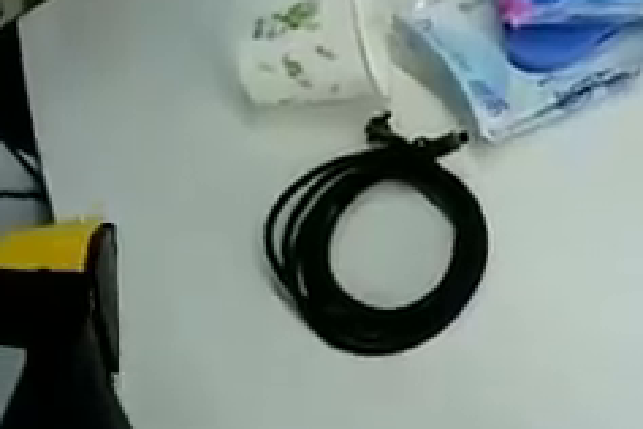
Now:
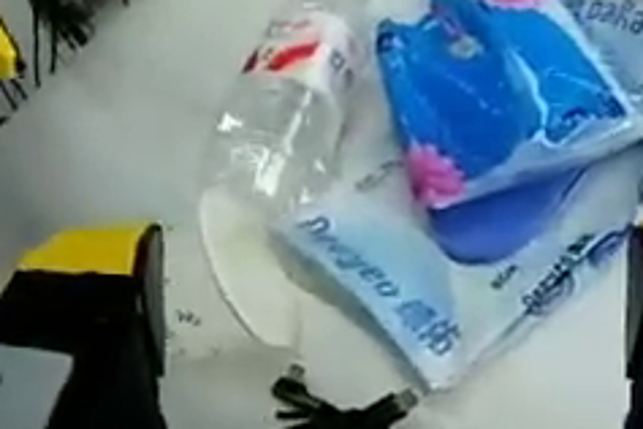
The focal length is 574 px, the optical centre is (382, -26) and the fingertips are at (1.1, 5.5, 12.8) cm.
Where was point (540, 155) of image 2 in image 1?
[589, 0]
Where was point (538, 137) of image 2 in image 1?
out of view
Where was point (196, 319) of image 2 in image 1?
[333, 56]
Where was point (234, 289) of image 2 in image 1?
[367, 43]
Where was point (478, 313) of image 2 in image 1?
[523, 97]
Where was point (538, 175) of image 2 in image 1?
[585, 20]
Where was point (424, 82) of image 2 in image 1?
out of view
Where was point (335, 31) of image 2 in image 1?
out of view
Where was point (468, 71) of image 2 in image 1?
out of view
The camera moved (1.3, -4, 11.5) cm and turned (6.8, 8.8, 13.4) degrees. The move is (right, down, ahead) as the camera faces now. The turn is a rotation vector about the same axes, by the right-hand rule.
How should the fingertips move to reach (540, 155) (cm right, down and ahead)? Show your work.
Same point in image 1: (589, 0)
Lens distortion: too large to triangulate
Depth ~ 21.3 cm
Right of the camera ~ 6.3 cm
Down from the camera ~ 7.2 cm
Offset = (right, down, depth) - fingertips = (6.3, 7.2, 21.3) - (1.1, 5.5, 12.8) = (5.2, 1.7, 8.5) cm
Between the fingers? no
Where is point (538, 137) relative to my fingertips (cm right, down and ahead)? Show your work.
Same point in image 1: out of view, so can't triangulate
Depth ~ 20.5 cm
Right of the camera ~ 5.9 cm
Down from the camera ~ 6.2 cm
Offset = (right, down, depth) - fingertips = (5.9, 6.2, 20.5) - (1.1, 5.5, 12.8) = (4.8, 0.7, 7.7) cm
Between the fingers? no
